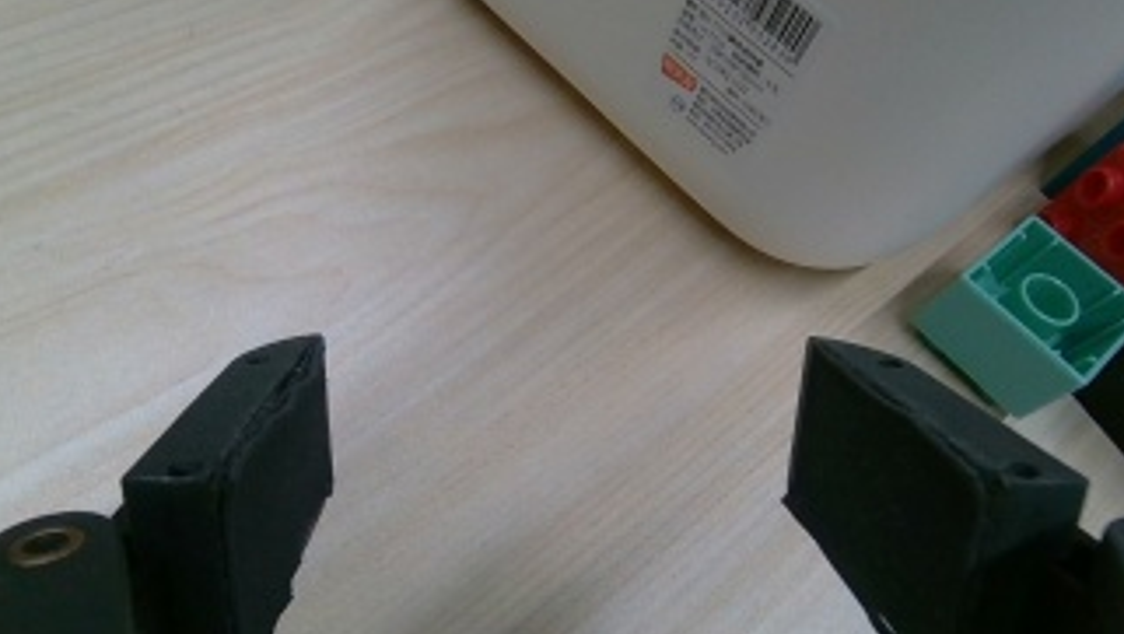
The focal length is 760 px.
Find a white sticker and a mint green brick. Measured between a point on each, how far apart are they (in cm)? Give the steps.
White sticker: pixel (744, 29), depth ≈ 13.9 cm
Mint green brick: pixel (1027, 324), depth ≈ 16.2 cm
Difference in the image plane ≈ 8.7 cm
Depth difference = 16.2 - 13.9 = 2.3 cm
Distance = √(difference in the image plane² + depth difference²) = √(8.7² + 2.3²) = 9.0 cm
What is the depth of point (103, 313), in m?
0.15
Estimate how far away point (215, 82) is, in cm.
18.7
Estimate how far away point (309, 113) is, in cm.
18.7
